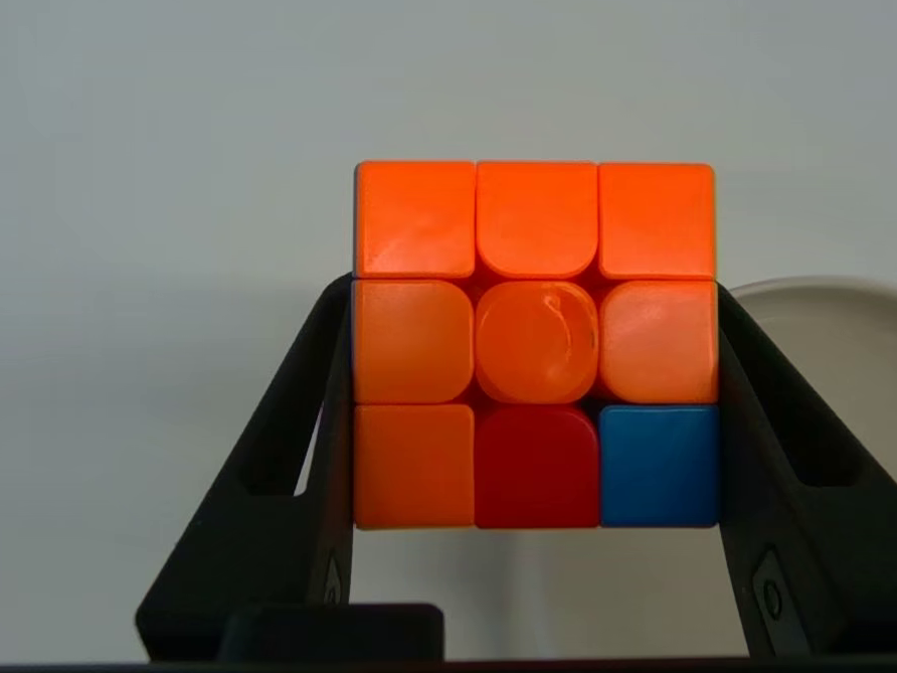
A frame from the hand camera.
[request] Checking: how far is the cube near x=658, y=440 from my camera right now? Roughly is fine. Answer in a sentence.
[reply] The distance from the camera to the cube near x=658, y=440 is 4 inches.
